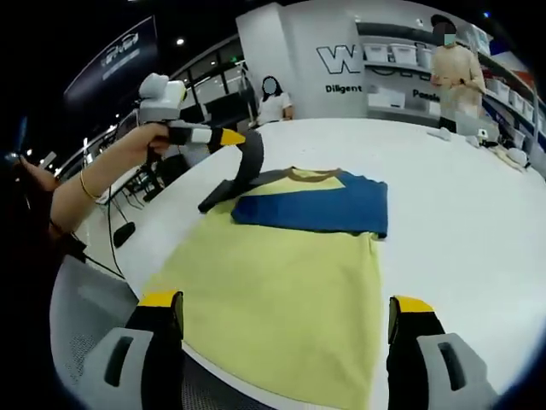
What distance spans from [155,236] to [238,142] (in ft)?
1.014

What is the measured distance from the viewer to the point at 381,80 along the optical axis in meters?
1.666

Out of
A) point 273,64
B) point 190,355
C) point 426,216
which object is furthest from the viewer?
point 273,64

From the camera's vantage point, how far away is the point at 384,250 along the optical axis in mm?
223

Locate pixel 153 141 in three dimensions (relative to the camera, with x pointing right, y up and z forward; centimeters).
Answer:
(-19.4, 10.8, 20.1)

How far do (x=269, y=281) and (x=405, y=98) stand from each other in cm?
278.7

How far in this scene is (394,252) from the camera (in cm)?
21.6

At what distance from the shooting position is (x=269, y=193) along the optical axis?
38.7 centimetres

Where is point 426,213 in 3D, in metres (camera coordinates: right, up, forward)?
(0.260, 0.002, 0.253)

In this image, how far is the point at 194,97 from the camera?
3.307m

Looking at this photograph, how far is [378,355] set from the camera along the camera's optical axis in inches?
4.78

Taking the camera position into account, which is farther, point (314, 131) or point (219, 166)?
point (314, 131)

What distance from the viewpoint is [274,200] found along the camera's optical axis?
36.1 centimetres

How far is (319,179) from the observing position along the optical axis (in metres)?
0.387

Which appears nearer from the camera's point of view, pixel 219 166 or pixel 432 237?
pixel 432 237

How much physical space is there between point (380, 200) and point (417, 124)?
2520 mm

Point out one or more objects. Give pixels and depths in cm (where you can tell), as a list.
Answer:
- person (271,102): 199.4 cm
- yellow shirt (281,272): 23.2 cm
- blue sleeve (316,209): 31.1 cm
- dark grey sleeve (243,166): 32.5 cm
- white table (461,213)

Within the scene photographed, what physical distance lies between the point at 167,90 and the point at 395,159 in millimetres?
550
